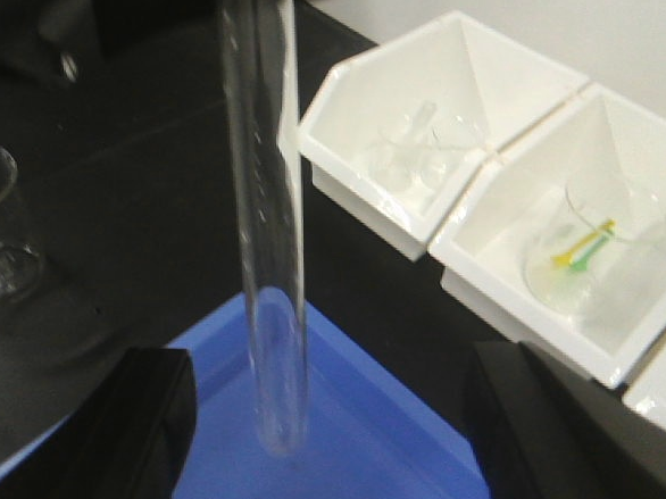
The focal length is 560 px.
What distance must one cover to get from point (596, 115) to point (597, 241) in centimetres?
17.0

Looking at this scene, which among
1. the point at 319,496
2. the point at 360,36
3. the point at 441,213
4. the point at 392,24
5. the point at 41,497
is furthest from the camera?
the point at 360,36

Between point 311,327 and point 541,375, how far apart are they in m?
0.32

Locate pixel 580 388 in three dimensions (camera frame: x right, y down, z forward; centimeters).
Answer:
(3.9, 2.2, 9.0)

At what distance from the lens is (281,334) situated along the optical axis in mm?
166

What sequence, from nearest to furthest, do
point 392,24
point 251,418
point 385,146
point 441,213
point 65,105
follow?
point 251,418 < point 441,213 < point 385,146 < point 65,105 < point 392,24

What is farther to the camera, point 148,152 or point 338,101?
point 148,152

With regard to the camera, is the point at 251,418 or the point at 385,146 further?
the point at 385,146

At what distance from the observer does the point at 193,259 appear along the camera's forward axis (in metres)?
0.48

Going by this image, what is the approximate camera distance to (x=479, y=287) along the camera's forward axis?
42.1 cm

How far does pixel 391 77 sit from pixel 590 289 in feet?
0.86

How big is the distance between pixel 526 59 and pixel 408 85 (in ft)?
0.40

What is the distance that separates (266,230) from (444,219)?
1.007 feet

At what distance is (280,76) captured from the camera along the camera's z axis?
136mm

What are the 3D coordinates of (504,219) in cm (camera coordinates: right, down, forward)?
(15.0, -2.6, 49.5)

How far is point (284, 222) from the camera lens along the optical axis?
14.6cm

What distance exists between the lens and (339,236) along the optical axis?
0.52 m

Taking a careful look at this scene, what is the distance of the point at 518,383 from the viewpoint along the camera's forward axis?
9.8cm

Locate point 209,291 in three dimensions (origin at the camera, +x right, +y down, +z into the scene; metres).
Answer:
(-0.100, 0.034, 0.460)

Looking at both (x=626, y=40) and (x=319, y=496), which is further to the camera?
(x=626, y=40)

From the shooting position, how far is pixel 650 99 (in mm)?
539

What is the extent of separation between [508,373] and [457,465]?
284mm

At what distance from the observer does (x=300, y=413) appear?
0.19 metres
